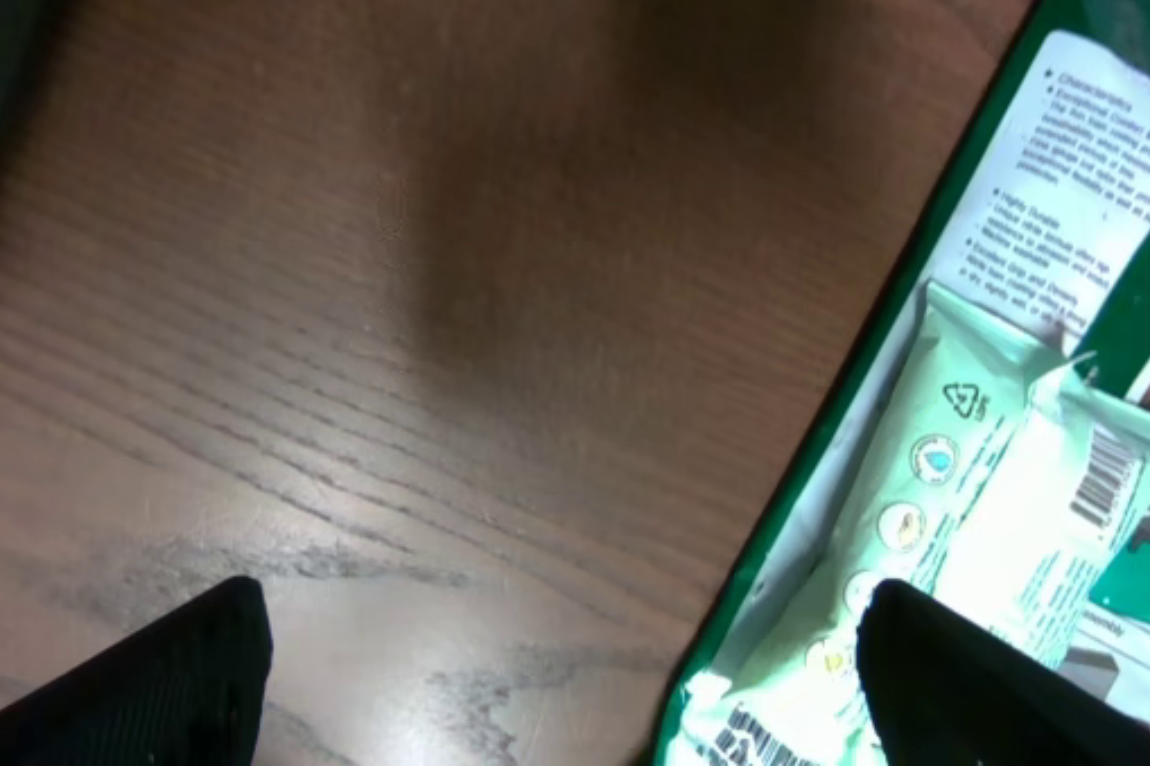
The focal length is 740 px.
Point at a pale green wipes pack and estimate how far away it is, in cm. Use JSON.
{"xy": [1017, 462], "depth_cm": 18.5}
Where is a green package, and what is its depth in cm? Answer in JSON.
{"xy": [1099, 227], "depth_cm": 19.8}
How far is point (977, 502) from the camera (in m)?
0.184
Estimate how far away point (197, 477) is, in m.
0.194
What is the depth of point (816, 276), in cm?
20.6
